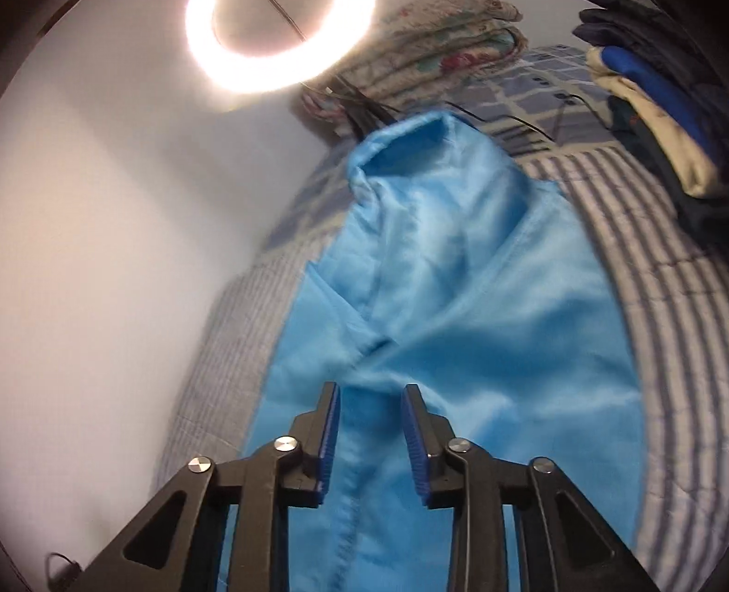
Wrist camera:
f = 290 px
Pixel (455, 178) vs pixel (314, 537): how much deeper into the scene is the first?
109mm.
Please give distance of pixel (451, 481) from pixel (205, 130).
822mm.
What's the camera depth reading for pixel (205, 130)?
567mm.
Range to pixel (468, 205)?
230mm.
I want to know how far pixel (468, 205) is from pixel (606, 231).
125mm.
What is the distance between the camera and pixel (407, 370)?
169mm.
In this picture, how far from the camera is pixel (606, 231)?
165mm.
